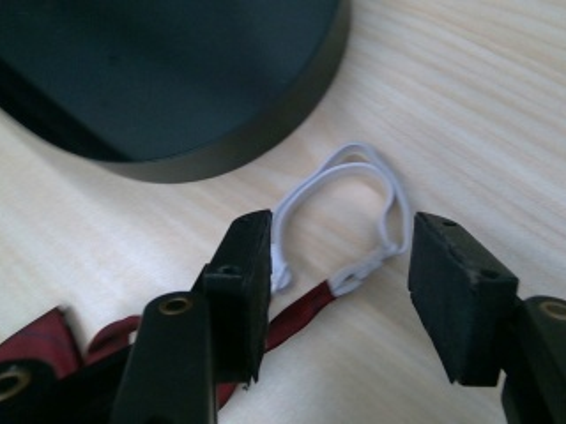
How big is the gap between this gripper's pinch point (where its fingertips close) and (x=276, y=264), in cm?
4.3

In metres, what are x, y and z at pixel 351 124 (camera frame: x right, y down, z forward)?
(0.028, -0.036, 0.158)

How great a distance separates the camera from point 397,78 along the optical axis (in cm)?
15.8

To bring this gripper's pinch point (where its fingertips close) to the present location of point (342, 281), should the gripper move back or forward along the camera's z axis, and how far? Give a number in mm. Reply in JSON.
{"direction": "forward", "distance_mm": 33}

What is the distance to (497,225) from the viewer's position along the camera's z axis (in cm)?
13.9

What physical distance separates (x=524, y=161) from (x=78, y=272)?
18.8cm

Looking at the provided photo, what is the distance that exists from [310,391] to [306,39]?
0.14 m

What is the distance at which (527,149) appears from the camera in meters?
0.14

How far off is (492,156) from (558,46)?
0.174 feet

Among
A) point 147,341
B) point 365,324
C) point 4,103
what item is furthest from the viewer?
point 4,103

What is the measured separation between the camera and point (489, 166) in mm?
143

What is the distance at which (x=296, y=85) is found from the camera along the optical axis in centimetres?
14.1

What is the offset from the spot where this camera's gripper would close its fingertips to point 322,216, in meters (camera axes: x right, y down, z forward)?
(0.001, -0.005, 0.041)

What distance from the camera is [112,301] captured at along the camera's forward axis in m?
0.16

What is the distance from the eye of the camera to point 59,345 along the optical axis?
0.515 ft

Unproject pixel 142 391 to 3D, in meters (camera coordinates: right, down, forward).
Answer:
(-0.018, 0.024, 0.051)

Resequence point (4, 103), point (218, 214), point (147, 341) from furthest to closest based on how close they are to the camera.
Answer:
point (4, 103)
point (218, 214)
point (147, 341)

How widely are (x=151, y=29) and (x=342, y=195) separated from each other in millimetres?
122

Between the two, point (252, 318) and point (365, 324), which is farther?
point (365, 324)

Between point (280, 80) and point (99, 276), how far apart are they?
11.4 centimetres

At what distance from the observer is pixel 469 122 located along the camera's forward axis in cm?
14.8

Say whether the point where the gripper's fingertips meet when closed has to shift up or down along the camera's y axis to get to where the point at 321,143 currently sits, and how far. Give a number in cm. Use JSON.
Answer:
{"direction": "up", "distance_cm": 3.5}

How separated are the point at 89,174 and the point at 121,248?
0.128 feet

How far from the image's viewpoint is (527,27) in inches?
5.91

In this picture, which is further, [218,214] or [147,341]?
[218,214]

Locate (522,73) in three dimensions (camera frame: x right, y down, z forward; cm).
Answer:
(9.6, -5.5, 14.7)

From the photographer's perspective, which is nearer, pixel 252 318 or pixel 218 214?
pixel 252 318
